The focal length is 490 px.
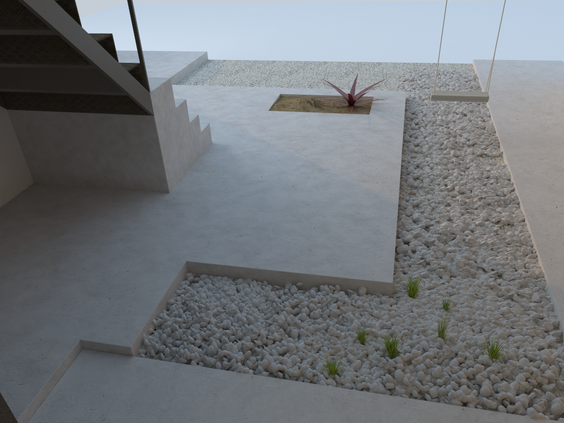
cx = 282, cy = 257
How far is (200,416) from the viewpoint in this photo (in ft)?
6.73

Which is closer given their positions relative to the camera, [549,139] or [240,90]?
[549,139]

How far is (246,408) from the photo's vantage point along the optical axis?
2.08 m

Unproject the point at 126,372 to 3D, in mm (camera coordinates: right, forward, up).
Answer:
(-725, 2267, -534)

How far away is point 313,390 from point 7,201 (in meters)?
2.77

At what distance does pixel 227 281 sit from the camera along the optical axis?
9.33ft

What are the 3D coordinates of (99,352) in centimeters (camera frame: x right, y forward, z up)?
(-89, 238, -46)

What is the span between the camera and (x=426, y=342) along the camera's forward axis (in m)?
2.31

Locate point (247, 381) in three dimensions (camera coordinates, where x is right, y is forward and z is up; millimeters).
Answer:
(-155, 2192, -561)

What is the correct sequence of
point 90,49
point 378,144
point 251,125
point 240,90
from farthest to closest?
1. point 240,90
2. point 251,125
3. point 378,144
4. point 90,49

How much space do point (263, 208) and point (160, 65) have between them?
168 inches

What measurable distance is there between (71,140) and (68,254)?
3.25 ft

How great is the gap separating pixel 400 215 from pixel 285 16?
1175cm

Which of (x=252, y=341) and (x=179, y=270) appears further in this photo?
(x=179, y=270)

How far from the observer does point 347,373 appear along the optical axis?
2.24 meters

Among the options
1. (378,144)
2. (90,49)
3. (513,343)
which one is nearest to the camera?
(513,343)

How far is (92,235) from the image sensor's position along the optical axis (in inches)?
124

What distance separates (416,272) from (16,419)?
83.8 inches

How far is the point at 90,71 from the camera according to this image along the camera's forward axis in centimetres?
287

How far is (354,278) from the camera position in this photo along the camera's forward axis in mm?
2667

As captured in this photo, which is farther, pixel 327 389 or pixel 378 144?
pixel 378 144

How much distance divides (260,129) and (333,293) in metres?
2.33

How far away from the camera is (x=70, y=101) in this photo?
3.30m
